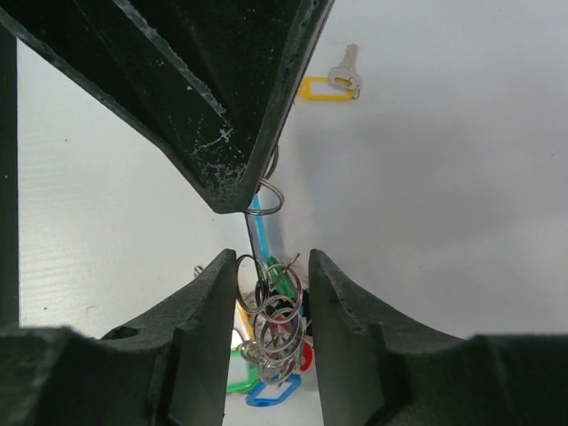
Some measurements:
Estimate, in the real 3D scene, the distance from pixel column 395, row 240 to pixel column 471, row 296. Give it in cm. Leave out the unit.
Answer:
6.5
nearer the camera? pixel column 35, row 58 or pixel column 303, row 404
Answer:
pixel column 303, row 404
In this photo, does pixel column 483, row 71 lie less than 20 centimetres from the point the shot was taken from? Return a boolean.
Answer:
false
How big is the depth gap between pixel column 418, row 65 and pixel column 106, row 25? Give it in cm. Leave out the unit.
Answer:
26.1
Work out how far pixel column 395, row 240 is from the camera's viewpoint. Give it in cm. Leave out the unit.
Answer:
27.4
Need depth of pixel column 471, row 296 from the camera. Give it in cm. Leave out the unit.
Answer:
26.8
